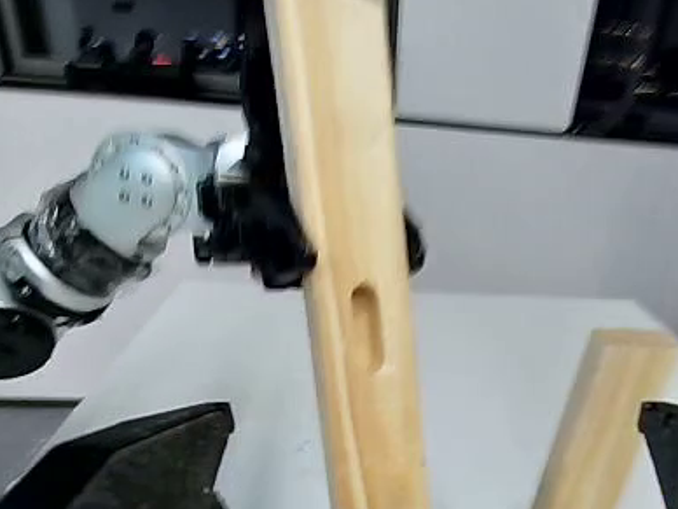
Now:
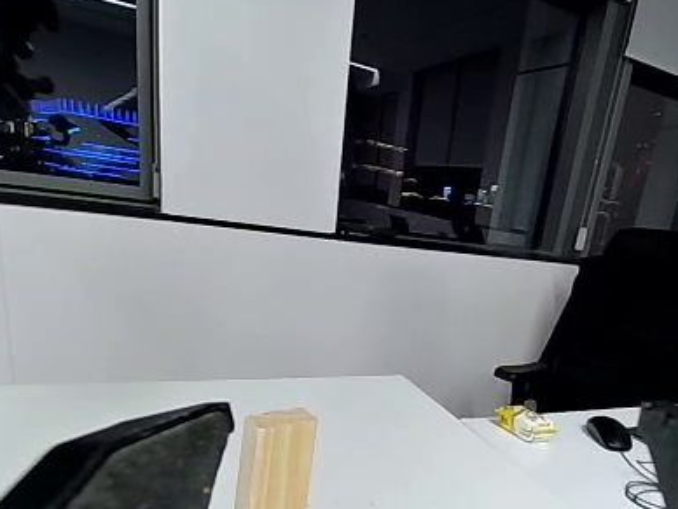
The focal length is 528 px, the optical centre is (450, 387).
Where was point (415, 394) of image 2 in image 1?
[650, 324]
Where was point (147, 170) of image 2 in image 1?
hidden
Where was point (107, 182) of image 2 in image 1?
hidden
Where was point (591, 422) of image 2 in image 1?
out of view
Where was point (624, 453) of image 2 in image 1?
out of view
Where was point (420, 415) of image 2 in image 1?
hidden
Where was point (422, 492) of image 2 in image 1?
hidden
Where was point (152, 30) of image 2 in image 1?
out of view
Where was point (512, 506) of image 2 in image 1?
out of view
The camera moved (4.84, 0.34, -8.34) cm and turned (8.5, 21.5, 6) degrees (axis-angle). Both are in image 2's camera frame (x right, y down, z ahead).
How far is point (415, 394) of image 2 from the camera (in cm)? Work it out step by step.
Same point in image 1: (650, 324)
Lens distortion: small
With the camera's turn undone = (650, 324) rotated by (-8.5, -21.5, -6) degrees = (439, 396)
Shift in x = 439 - 415 = 24 px
Pixels from centre = 439 - 450 = -11 px
Depth = (focal length × move right - pixels from centre × move ahead) / shift = (528 × 4.84 - (-11) × (-8.34)) / 24 = (2555.52 - 91.74) / 24 = 2463.78 / 24 = 102.7 cm
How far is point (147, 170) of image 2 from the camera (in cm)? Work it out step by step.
Same point in image 1: hidden, so can't triangulate
Estimated depth ≈ 139.3 cm
